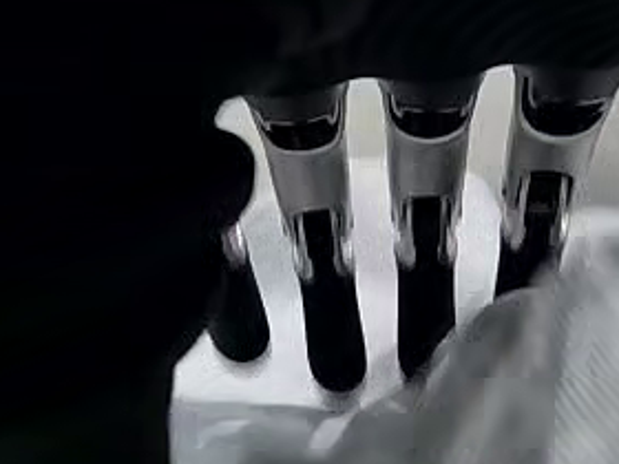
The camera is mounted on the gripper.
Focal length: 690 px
From the camera's viewpoint, the farther of the surface at 536,264 and the surface at 213,217 is the surface at 536,264.
From the lens, the surface at 595,62 is about 9.3 centimetres away.
When the surface at 326,259 and the surface at 589,76 are compared by camera distance, the farther is the surface at 326,259.
The distance between the lens and the surface at 460,1 is 7.4 centimetres.
